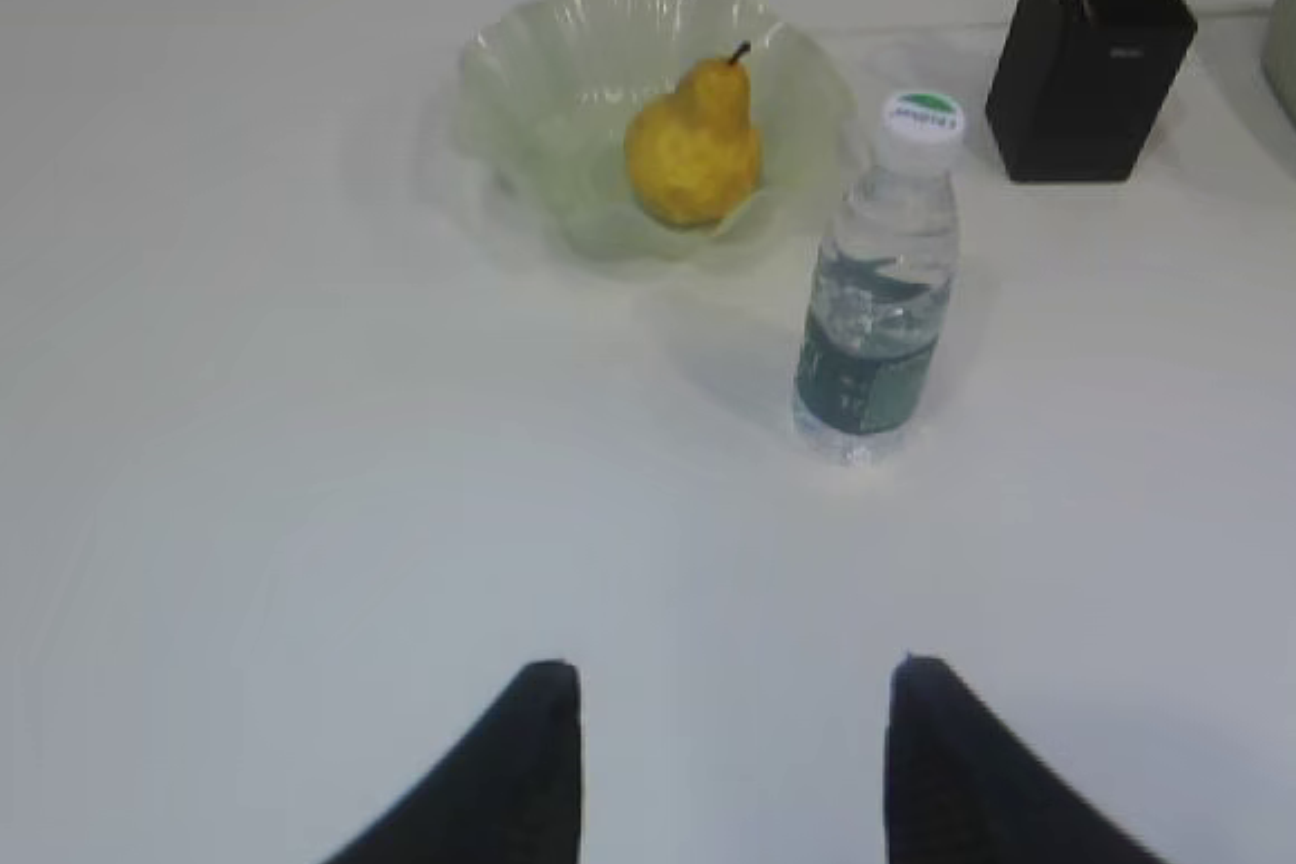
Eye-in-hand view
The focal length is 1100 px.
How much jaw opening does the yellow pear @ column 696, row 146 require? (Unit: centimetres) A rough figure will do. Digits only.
7
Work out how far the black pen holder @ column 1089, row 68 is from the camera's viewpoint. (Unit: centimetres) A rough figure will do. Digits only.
58
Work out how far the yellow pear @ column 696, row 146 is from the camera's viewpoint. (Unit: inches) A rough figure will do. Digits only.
22
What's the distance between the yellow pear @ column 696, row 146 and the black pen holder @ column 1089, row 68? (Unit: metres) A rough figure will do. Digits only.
0.21
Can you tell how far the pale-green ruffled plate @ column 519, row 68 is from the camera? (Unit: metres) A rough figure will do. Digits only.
0.60
